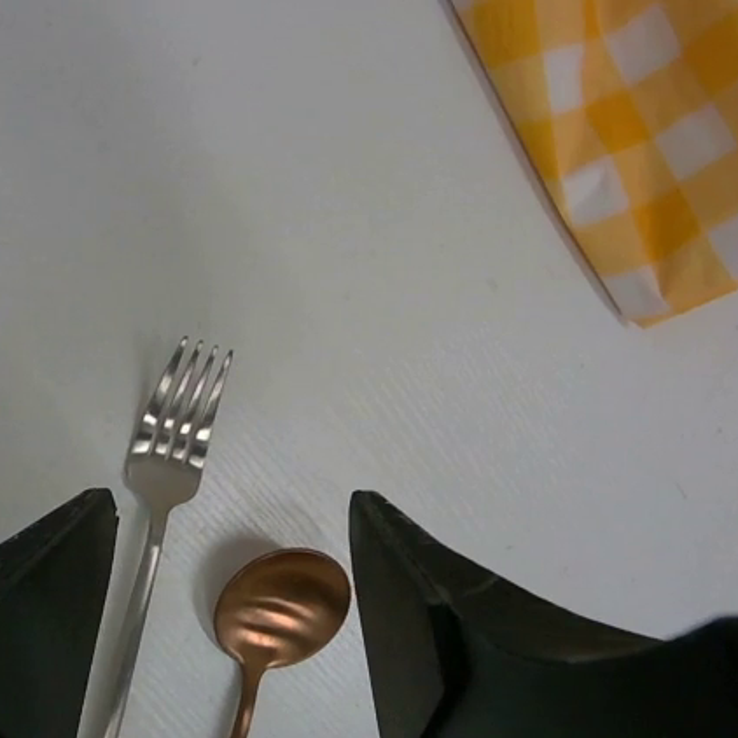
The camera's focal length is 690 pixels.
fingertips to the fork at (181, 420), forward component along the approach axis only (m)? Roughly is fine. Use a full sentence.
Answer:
The fork at (181, 420) lies ahead of the gripper tips, along the gripper axis, by 0.07 m.
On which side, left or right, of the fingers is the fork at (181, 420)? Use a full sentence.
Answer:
The side of the gripper that the fork at (181, 420) is on is the left.
